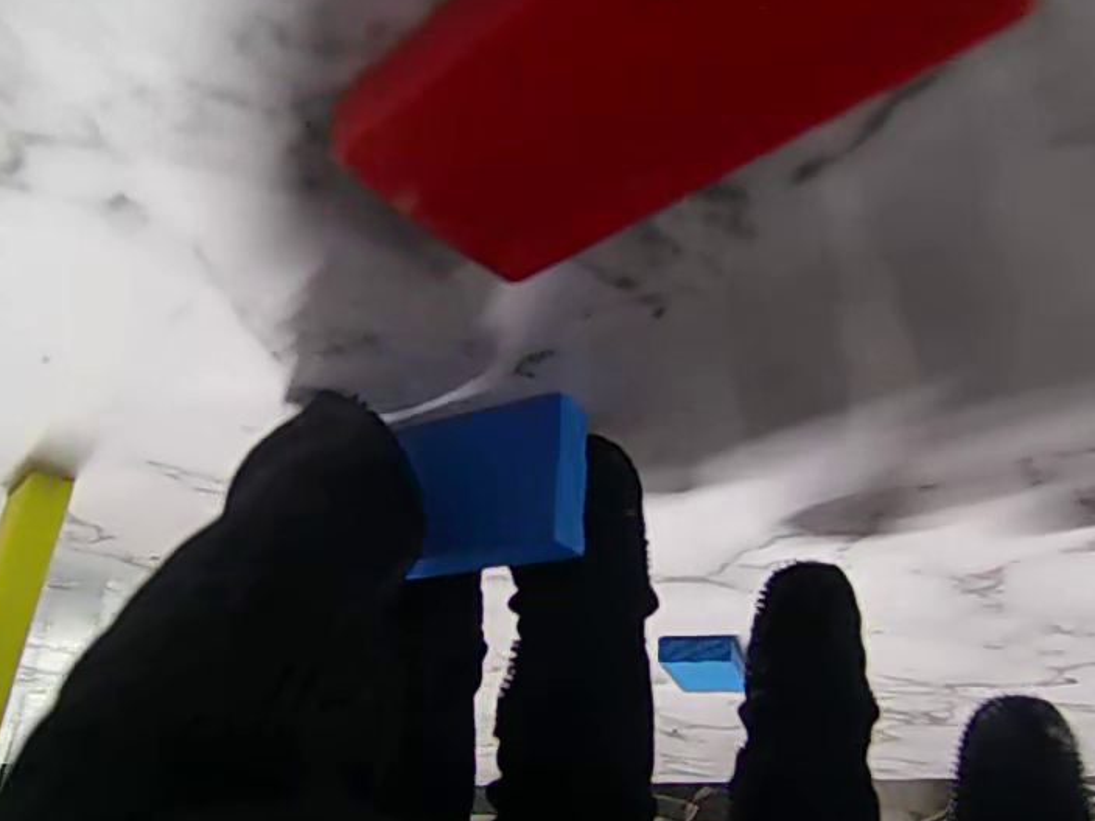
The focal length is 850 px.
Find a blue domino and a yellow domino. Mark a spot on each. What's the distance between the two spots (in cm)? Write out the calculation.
Blue domino: pixel (500, 457), depth: about 11.0 cm
Yellow domino: pixel (36, 504), depth: about 13.8 cm
Offset in the image plane: about 7.7 cm
Depth offset = 13.8 - 11.0 = 2.8 cm
Straight-line distance = sqrt(offset in the image plane^2 + depth offset^2) = sqrt(7.7^2 + 2.8^2) = 8.2 cm
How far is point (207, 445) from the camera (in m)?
0.128
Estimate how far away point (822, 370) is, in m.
0.100
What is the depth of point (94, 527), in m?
0.164
